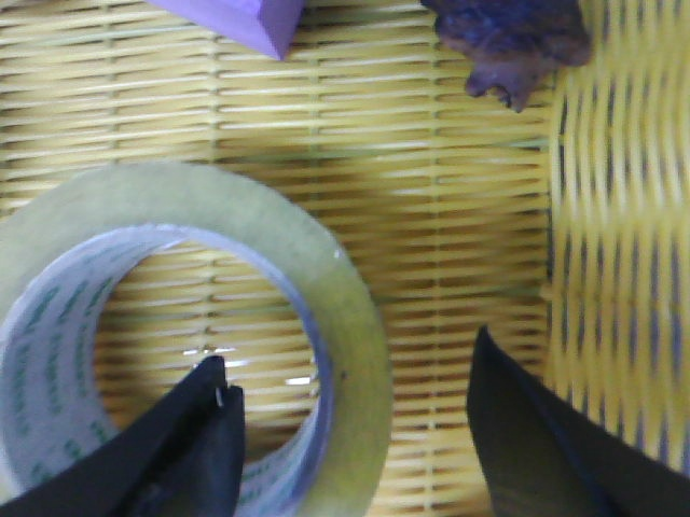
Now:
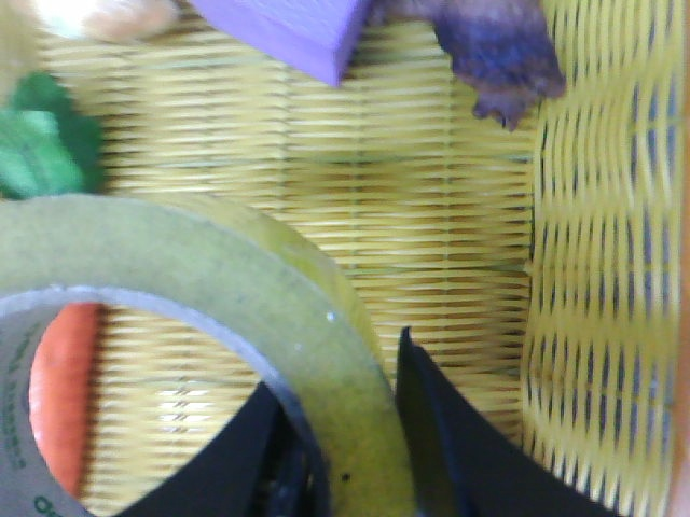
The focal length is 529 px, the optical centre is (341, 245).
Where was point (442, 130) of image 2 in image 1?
[426, 113]
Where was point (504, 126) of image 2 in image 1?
[508, 105]
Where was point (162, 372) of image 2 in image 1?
hidden
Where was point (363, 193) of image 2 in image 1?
[325, 201]
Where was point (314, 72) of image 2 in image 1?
[248, 40]
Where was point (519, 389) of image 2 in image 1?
hidden
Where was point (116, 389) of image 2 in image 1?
hidden
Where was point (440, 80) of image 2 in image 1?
[422, 45]
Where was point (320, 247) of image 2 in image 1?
hidden
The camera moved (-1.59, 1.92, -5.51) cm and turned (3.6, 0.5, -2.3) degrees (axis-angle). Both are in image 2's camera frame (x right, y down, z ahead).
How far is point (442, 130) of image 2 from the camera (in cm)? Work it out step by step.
In image 1: (426, 113)
Lens distortion: small
With the camera's turn undone = (426, 113) rotated by (-3.6, -0.5, 2.3) degrees = (425, 151)
Parallax in y = 151 - 130 = 21 px
Pixels from centre = 151 - 245 = -94 px
Depth = (focal length · move down - pixels from centre · move ahead) / parallax = (529 · 1.92 - (-94) · (-5.51)) / 21 = (1015.68 - 517.94) / 21 = 497.74 / 21 = 23.7 cm
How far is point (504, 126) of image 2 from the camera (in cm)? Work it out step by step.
In image 1: (508, 105)
Lens distortion: small
With the camera's turn undone = (508, 105) rotated by (-3.6, -0.5, 2.3) degrees = (505, 147)
Parallax in y = 147 - 126 = 21 px
Pixels from centre = 147 - 245 = -98 px
Depth = (focal length · move down - pixels from centre · move ahead) / parallax = (529 · 1.92 - (-98) · (-5.51)) / 21 = (1015.68 - 539.98) / 21 = 475.7 / 21 = 22.7 cm
